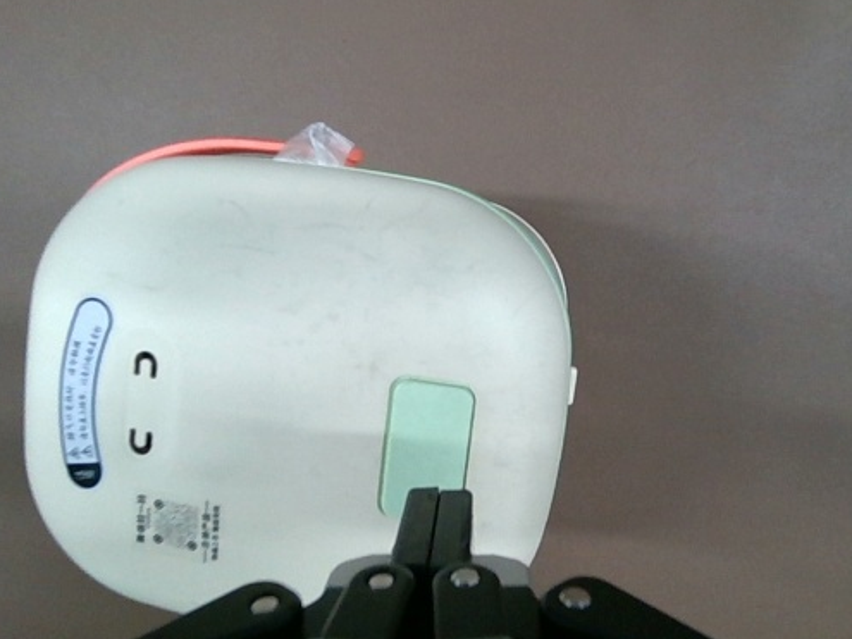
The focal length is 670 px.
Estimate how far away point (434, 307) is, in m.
0.20
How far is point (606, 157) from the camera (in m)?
0.37
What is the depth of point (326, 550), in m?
0.21
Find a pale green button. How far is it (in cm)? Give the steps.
Location: (429, 431)
Opposite edges: (383, 444), (467, 455)
Size in the image = sqrt((467 - 383)^2 + (455 - 444)^2) = 85 px
Real size: about 2.6 cm
Distance from the camera = focal length * real size / size in the image = 670 * 2.6 / 85 = 20.5 cm
